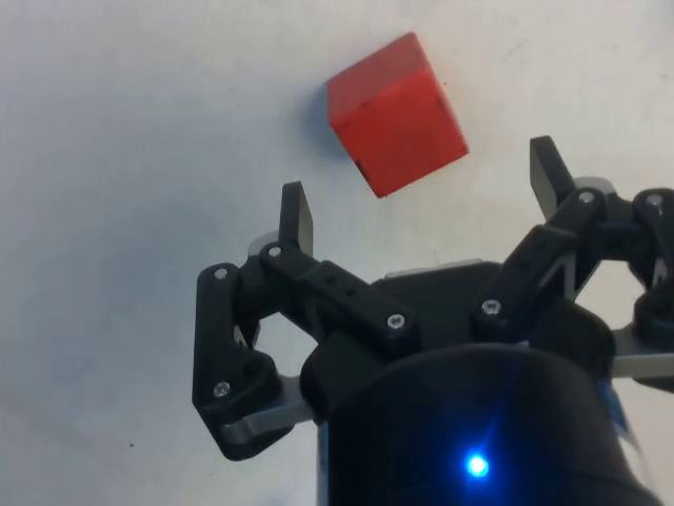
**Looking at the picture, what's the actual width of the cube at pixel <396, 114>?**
5.1 cm.

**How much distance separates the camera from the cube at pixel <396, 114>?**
28.8 cm.

